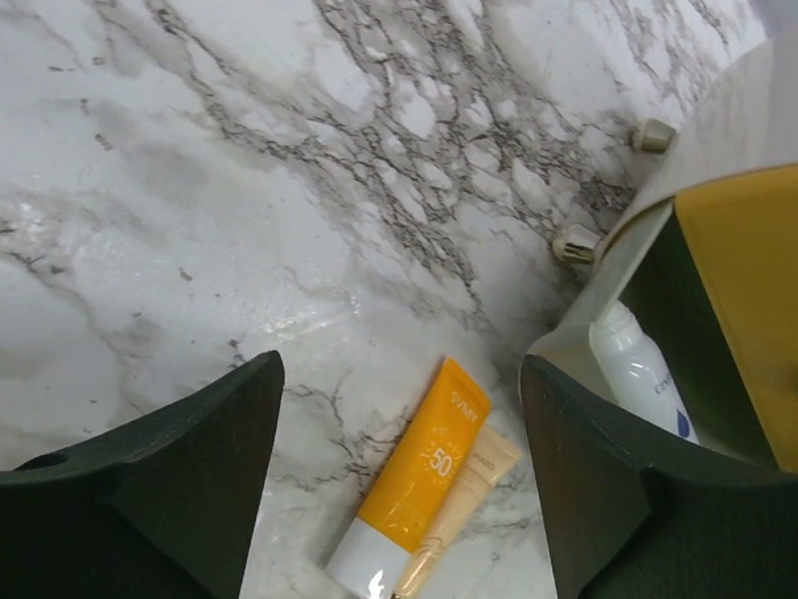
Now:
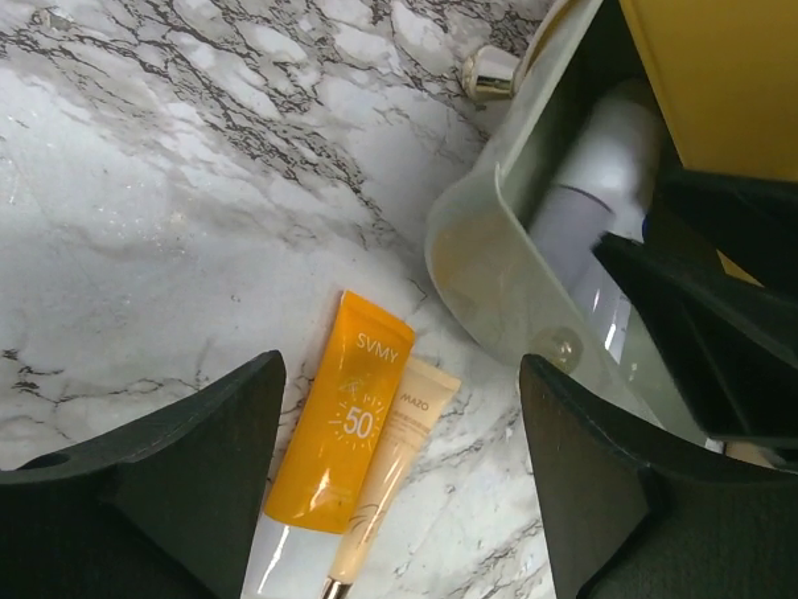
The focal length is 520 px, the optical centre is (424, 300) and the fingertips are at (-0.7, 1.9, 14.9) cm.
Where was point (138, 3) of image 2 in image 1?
[361, 139]
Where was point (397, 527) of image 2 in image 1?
[447, 575]
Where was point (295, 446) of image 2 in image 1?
[389, 470]
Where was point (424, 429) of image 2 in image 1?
[488, 485]
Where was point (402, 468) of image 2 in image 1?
[465, 514]
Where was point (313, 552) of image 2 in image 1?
[388, 560]
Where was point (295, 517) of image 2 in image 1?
[380, 525]
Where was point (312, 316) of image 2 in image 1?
[419, 371]
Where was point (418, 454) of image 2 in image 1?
[475, 512]
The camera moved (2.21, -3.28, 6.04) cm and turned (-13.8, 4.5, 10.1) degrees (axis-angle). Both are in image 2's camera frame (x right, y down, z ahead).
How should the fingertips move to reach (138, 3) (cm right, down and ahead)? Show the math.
Match in image 1: (361, 139)
Lens distortion: small
Corrected for the turn = (361, 139) rotated by (13.8, -4.5, -10.1) degrees = (267, 4)
Disparity in x = 267 − 138 = 129 px
Pixels from centre = 267 − 424 = -157 px
Depth = (focal length × move right − pixels from centre × move ahead) / disparity = (520 × 2.21 − (-157) × 6.04) / 129 = (1149.2 − (-948.28)) / 129 = 2097.48 / 129 = 16.3 cm
Right of the camera ≈ -9.1 cm
Down from the camera ≈ -9.4 cm
From the fingertips = (right, down, depth) − fingertips = (-9.1, -9.4, 16.3) − (-0.7, 1.9, 14.9) = (-8.4, -11.3, 1.4) cm
Would the fingertips close on that exact spot? no
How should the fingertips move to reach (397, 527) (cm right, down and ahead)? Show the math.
Match in image 1: (447, 575)
Lens distortion: small
Corrected for the turn = (447, 575) rotated by (13.8, -4.5, -10.1) degrees = (439, 426)
Disparity in y = 426 − 527 = -101 px
Pixels from centre = 426 − 300 = 126 px
Depth = (focal length × move down − pixels from centre × move ahead) / disparity = (520 × (-3.28) − 126 × 6.04) / (-101) = (-1705.6 − 761.04) / (-101) = -2466.64 / (-101) = 24.4 cm
Right of the camera = (x − centre x) × depth / focal length = (397 − 424) × 24.4 / 520 = -1.3 cm
Down from the camera = (y − centre y) × depth / focal length = (527 − 300) × 24.4 / 520 = 10.7 cm
From the fingertips = (right, down, depth) − fingertips = (-1.3, 10.7, 24.4) − (-0.7, 1.9, 14.9) = (-0.6, 8.8, 9.5) cm
Would the fingertips close on that exact spot? no
